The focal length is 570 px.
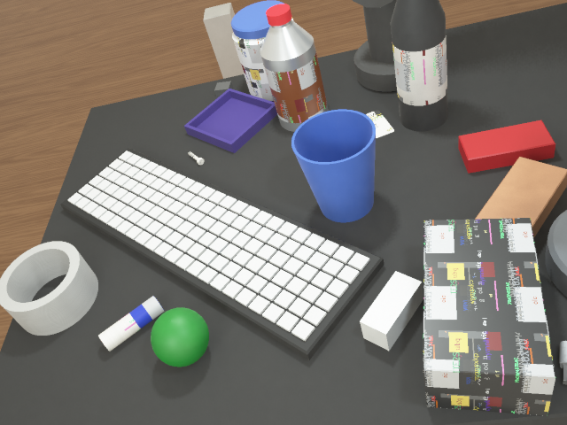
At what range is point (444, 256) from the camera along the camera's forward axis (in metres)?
0.509

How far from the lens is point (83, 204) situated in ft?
2.472

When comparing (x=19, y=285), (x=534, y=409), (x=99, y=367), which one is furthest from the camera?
(x=19, y=285)

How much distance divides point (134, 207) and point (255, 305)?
24.6cm

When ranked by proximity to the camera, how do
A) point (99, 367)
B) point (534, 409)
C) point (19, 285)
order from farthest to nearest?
point (19, 285), point (99, 367), point (534, 409)

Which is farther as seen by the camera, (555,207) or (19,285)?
(19,285)

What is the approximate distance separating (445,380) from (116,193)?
1.608 ft

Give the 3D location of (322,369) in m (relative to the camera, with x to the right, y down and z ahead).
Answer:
(0.035, 0.145, 0.530)

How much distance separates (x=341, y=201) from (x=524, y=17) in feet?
1.516

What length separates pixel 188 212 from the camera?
0.695 m

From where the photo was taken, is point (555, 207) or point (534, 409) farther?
point (555, 207)

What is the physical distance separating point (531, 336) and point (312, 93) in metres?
0.424

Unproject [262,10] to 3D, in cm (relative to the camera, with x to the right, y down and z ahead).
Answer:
(-2.9, -28.3, 79.8)

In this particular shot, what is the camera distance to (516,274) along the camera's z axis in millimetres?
480

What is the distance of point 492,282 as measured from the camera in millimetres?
479

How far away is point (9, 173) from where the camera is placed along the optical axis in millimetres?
2506

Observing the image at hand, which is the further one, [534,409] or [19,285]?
[19,285]

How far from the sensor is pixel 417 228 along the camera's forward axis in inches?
24.42

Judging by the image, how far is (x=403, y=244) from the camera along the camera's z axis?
2.000 feet

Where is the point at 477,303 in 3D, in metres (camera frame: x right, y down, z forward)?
(0.156, 0.074, 0.469)

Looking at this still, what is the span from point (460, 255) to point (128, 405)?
1.123ft

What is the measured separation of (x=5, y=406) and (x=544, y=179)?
600 mm

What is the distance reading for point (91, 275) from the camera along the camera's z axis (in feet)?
2.153
